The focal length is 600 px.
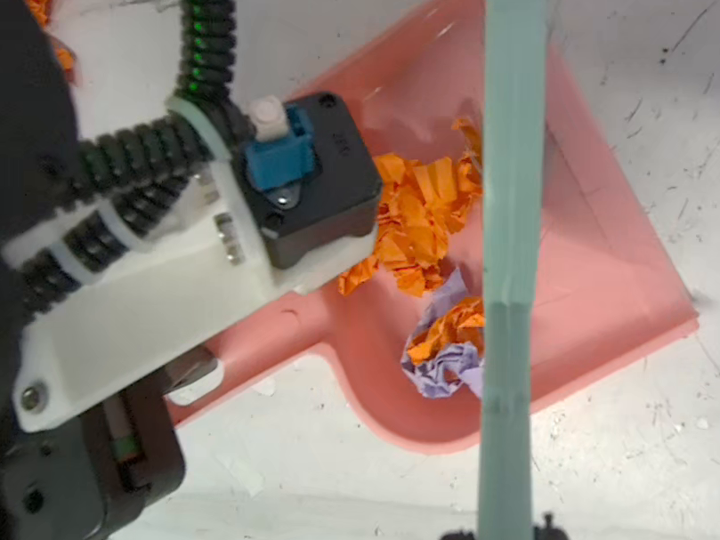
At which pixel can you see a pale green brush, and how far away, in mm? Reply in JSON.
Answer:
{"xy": [513, 165], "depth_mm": 93}

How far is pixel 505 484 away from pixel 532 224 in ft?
0.12

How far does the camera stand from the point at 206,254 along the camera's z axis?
0.505 ft

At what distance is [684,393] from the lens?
0.669ft

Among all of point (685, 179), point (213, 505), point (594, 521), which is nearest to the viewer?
point (685, 179)

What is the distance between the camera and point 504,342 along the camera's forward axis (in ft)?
0.30

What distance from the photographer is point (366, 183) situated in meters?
0.15

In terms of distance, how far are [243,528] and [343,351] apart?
0.13 metres

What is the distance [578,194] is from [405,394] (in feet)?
0.35

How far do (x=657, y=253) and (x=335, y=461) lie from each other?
0.17 metres

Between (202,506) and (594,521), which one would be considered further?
(202,506)

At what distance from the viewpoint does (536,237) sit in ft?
0.31

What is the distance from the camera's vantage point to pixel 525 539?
8.1cm

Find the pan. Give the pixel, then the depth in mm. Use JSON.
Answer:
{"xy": [586, 219], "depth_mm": 212}

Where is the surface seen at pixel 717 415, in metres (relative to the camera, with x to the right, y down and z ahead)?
(0.129, 0.050, 0.199)

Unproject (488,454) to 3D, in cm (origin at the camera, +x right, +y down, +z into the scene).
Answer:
(1.9, 2.5, 8.7)

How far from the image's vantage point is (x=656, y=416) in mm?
211

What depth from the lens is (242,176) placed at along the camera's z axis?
146 millimetres

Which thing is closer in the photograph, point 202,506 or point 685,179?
point 685,179
